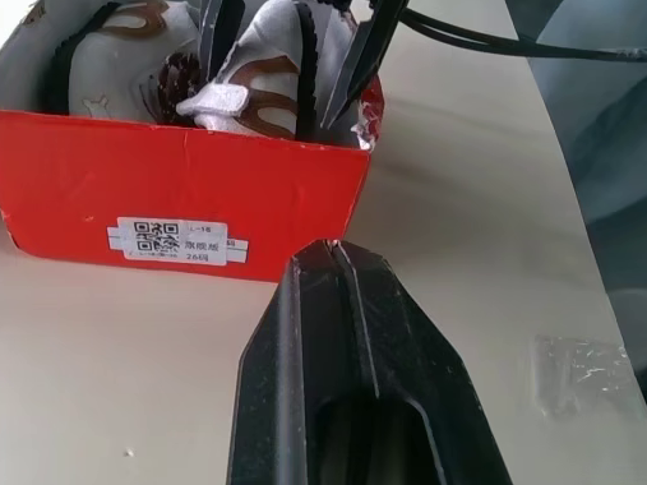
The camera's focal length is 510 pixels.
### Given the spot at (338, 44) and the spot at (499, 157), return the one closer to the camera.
the spot at (338, 44)

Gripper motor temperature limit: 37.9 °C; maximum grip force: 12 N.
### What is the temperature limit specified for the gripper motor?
37.9 °C

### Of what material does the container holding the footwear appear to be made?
It appears to be made of cardboard.

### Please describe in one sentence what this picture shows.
A black gripper is positioned over a pale table in front of an open red box containing a pair of light-coloured shoes with brown accents, while another black gripper reaches into the box.

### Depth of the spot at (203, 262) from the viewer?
0.214 m

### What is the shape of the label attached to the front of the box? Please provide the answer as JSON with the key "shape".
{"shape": "rectangular"}

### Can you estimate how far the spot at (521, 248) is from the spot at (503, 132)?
0.105 m

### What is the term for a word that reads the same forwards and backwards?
A palindrome

